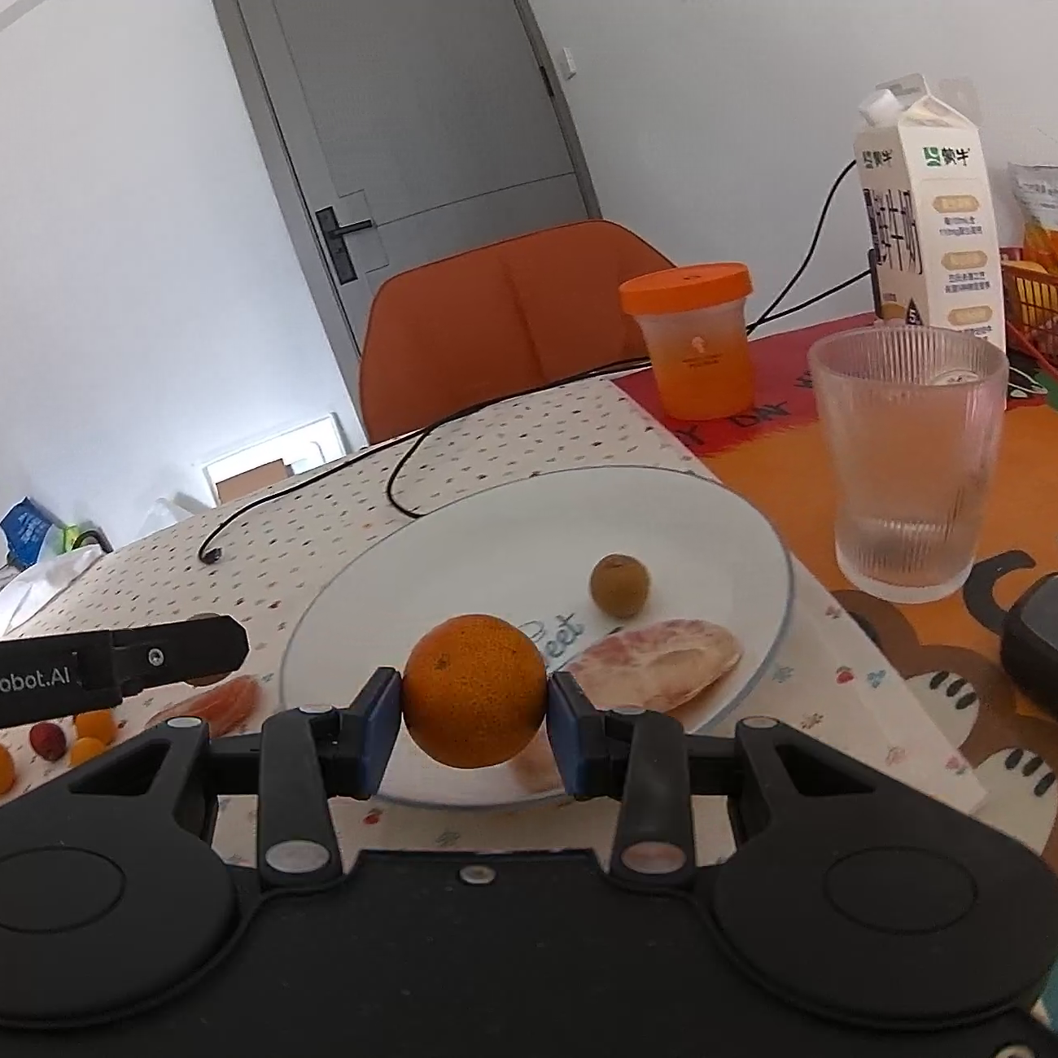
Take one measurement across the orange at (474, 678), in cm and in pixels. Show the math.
Actual size ≈ 3.5 cm
Opposite edges: (474, 614), (474, 768)
Size in pixels = 768 - 614 = 154 px
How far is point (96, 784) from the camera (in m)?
0.067
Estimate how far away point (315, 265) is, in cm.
155.7
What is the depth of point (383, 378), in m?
0.731
